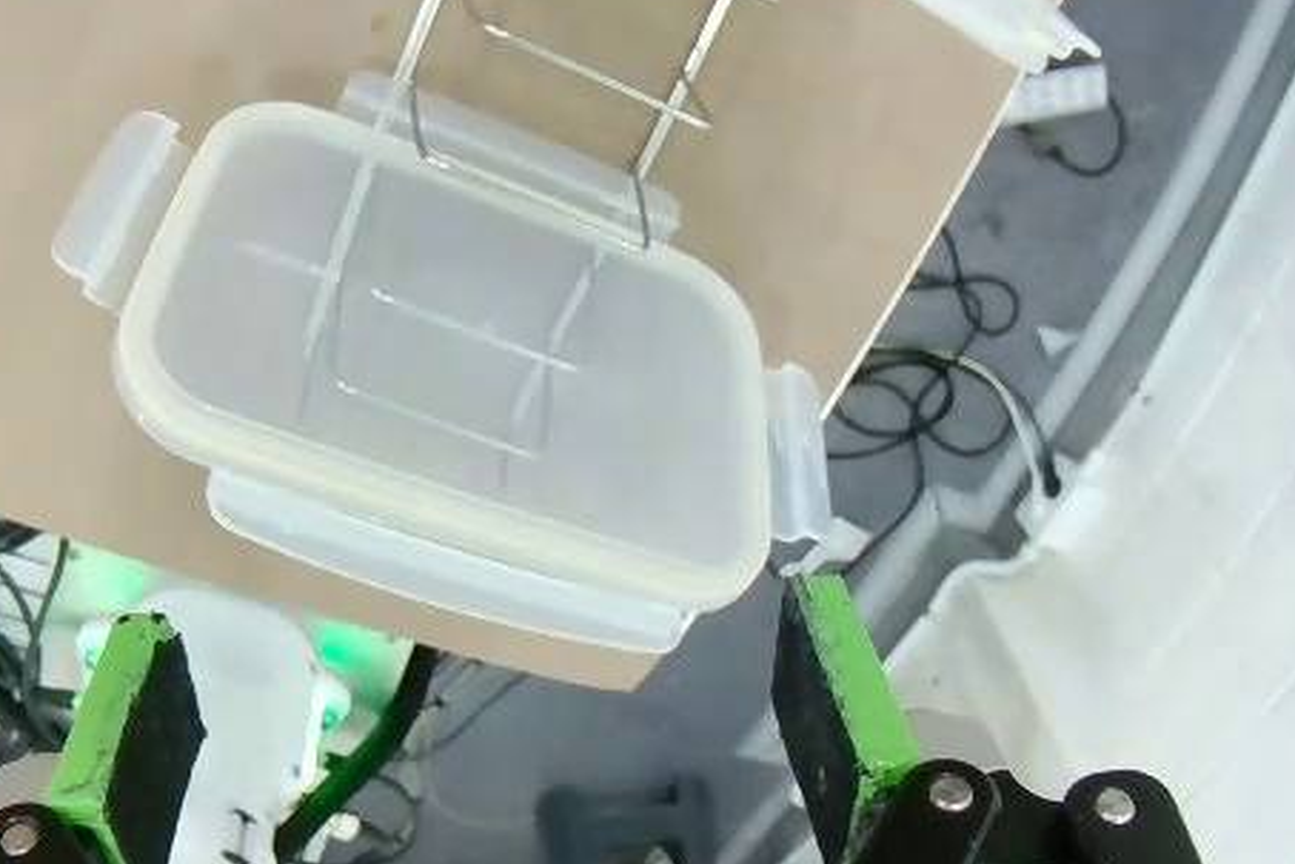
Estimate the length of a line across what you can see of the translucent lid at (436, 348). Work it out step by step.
True size ≈ 18.1 cm
Endpoints: (151, 248), (764, 464)
Size in pixels = sqrt((764 - 151)^2 + (464 - 248)^2) = 650 px
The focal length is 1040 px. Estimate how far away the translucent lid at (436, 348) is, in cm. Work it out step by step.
Distance from the camera = focal length * true size / size in pixels = 1040 * 18.1 / 650 = 29.0 cm
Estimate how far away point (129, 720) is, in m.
0.111
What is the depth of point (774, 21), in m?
0.336
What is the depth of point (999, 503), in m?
1.580
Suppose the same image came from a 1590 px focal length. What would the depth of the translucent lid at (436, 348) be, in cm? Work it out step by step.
Distance from the camera = focal length * true size / size in pixels = 1590 * 18.1 / 650 = 44.3 cm
